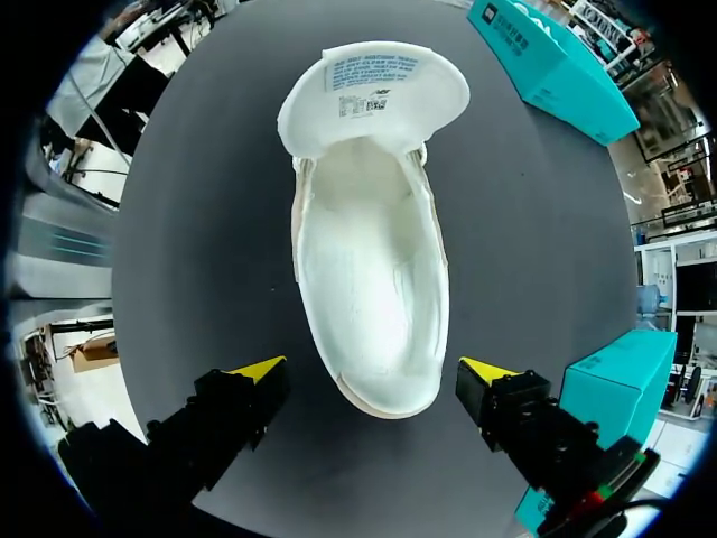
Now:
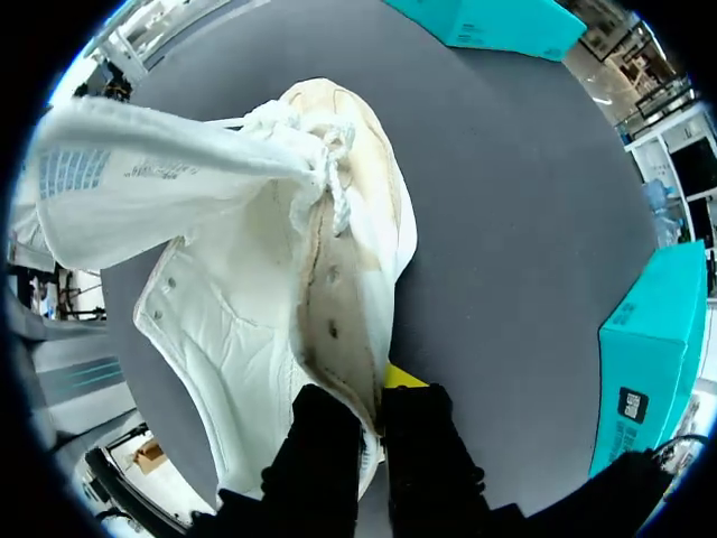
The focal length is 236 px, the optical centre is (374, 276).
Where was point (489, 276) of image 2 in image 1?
[498, 278]
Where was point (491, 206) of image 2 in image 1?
[515, 229]
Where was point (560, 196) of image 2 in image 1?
[567, 247]
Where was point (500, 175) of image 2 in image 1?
[529, 211]
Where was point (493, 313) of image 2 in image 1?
[493, 309]
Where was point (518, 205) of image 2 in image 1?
[534, 238]
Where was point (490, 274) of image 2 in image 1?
[500, 277]
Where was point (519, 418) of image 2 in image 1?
hidden
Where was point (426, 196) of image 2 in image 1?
[473, 201]
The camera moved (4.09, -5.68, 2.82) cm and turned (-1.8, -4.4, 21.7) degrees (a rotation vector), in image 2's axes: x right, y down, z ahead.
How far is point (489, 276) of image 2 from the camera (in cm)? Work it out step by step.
Same point in image 1: (498, 278)
Lens distortion: too large to triangulate
Estimated depth ~ 18.9 cm
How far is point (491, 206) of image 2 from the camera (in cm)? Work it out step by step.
Same point in image 1: (515, 229)
Lens distortion: too large to triangulate
Estimated depth ~ 19.1 cm
